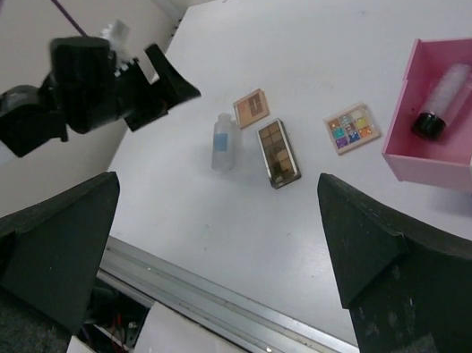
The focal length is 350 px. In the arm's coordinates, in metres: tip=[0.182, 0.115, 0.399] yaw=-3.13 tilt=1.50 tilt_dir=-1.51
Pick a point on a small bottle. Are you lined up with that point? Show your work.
Small bottle: at (453, 88)
Spot straight below the gripper: (414, 307)
Error right in the image ≈ 0.119 m
Error up in the image ≈ 0.199 m
Image right, in the arm's axes = (cos(yaw), sin(yaw)) = (cos(-3.13), sin(-3.13)) = (-1.000, -0.012)
Image up, in the arm's axes = (-sin(yaw), cos(yaw)) = (0.012, -1.000)
Move = error right * image right + error up * image up = 0.119 * (-1.000, -0.012) + 0.199 * (0.012, -1.000) = (-0.117, -0.200) m
New position = tip + move = (0.182, 0.115) + (-0.117, -0.200) = (0.065, -0.085) m
Length of the move = sqrt((-0.117)^2 + (-0.200)^2) = 0.232 m
Lined up (within 0.02 m)? 0.232 >= 0.02, so no
